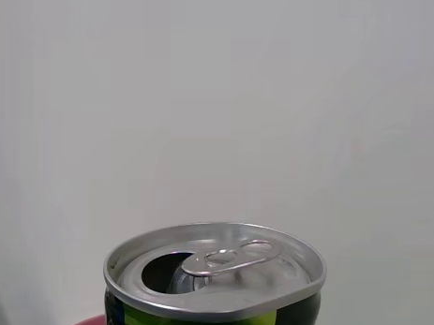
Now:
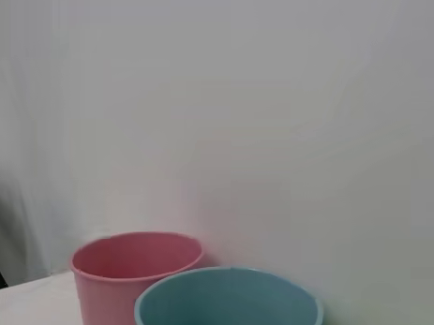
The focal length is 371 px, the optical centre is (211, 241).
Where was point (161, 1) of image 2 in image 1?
[113, 70]
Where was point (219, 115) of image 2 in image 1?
[187, 181]
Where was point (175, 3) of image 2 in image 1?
[128, 71]
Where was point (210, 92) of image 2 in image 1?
[174, 158]
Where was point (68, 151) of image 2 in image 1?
[32, 223]
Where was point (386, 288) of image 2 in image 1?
out of view
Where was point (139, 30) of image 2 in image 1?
[93, 99]
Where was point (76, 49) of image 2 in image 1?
[30, 121]
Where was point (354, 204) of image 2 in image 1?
[350, 270]
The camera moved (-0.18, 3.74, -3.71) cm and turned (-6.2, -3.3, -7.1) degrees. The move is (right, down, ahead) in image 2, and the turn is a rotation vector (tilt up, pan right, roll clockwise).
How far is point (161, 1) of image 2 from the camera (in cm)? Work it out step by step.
In image 1: (113, 70)
Lens distortion: too large to triangulate
Depth by eye ≈ 46.2 cm
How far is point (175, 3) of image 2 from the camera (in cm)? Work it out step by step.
In image 1: (128, 71)
Lens distortion: too large to triangulate
Depth by eye ≈ 44.2 cm
